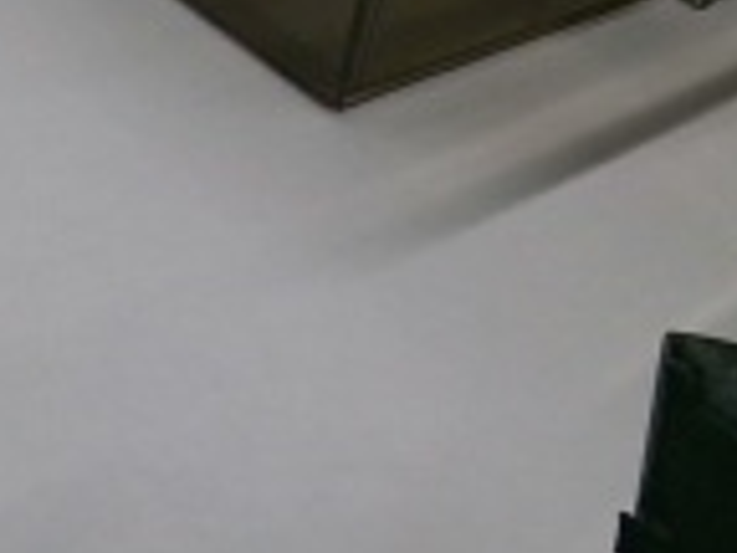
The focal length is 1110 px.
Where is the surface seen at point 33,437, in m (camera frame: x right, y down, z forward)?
(-0.059, 0.028, 0.187)

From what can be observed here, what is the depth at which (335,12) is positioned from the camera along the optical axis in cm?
27.5

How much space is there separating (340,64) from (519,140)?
5.2 centimetres

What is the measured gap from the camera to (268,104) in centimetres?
28.5

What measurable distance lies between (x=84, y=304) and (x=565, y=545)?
10.1 cm

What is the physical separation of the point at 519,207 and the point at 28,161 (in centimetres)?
11.6

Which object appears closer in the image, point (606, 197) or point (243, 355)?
point (243, 355)

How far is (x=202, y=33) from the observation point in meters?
0.305

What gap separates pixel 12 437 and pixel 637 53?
0.774 ft

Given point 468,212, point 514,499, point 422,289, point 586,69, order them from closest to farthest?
point 514,499
point 422,289
point 468,212
point 586,69

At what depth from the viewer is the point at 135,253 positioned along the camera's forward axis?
23.0 cm

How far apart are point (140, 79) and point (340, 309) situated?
0.091m

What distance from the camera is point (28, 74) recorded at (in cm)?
27.1

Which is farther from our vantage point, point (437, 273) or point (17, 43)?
point (17, 43)

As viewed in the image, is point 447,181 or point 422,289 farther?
point 447,181

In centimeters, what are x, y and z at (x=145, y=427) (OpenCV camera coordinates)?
(-4.0, 2.7, 19.6)

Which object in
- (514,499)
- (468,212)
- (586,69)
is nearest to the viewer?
(514,499)

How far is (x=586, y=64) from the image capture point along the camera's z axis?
1.113 ft

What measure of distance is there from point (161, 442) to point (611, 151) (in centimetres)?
16.2

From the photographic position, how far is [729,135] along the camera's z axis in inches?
12.84

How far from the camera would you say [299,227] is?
0.250 meters

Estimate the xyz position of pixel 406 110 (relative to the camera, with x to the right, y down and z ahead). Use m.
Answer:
(0.009, -0.042, 0.298)

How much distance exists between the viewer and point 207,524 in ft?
0.599
